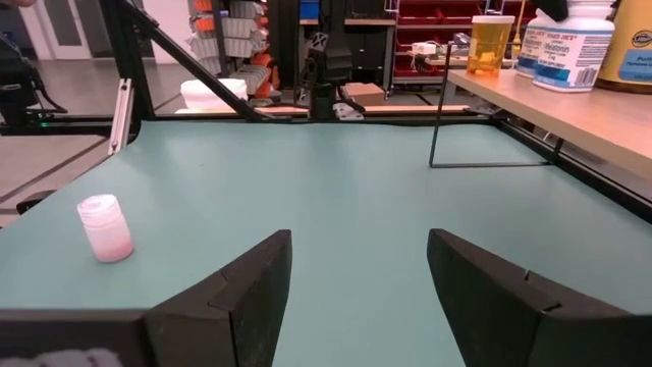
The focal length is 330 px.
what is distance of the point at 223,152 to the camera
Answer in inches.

Somewhere near 21.5 in.

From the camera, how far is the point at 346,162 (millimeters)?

I'd estimate 517 mm.

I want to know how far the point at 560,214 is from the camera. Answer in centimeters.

About 39.0 cm from the camera.

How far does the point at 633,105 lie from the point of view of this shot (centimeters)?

Around 27.1 cm.

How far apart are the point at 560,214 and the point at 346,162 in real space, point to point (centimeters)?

~28.9 cm

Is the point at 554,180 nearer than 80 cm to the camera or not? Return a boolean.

True

